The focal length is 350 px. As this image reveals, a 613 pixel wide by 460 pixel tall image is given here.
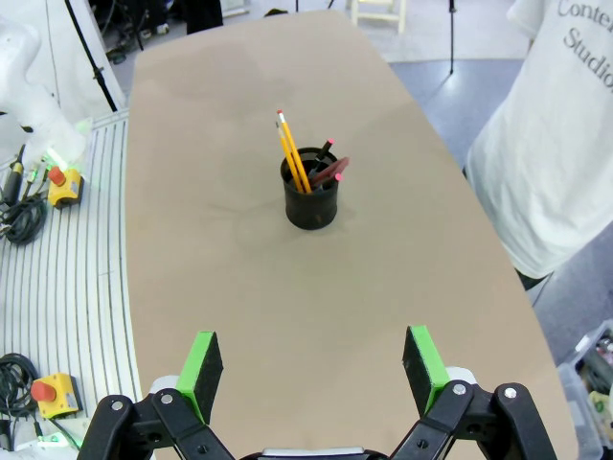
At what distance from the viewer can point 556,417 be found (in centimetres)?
38.3

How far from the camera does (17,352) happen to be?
1.845ft

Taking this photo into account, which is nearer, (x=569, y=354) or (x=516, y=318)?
(x=516, y=318)

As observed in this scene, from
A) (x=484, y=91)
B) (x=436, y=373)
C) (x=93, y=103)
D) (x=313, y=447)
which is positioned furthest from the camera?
(x=484, y=91)

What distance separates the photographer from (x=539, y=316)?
1.350m

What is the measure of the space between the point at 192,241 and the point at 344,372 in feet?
0.995

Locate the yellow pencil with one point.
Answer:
(288,152)

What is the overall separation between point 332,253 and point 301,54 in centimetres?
52.1

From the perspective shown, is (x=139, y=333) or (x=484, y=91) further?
(x=484, y=91)

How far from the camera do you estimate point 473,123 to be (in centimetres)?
194.4

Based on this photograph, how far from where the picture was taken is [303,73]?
0.717 metres

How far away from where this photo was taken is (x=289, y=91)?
68.9cm

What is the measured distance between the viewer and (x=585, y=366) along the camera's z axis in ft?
3.582

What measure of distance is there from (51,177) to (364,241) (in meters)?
0.715

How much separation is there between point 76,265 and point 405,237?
68.6 cm

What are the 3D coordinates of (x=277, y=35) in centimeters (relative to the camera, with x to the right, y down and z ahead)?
(-7.7, -52.5, 80.0)

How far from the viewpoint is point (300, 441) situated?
0.398m

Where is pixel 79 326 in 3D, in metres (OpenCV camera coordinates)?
(-0.469, 0.182, 0.599)
